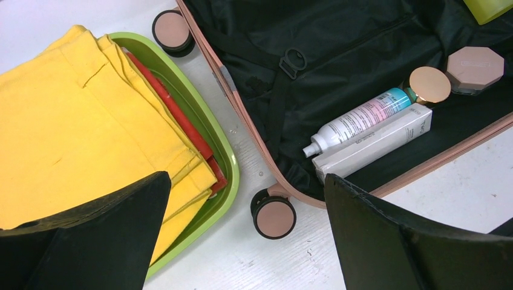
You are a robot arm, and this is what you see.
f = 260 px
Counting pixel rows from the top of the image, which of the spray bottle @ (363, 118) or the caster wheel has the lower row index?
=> the spray bottle
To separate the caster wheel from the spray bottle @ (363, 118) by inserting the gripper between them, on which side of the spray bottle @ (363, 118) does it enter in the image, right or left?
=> left
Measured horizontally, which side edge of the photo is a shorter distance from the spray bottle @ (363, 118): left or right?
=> right
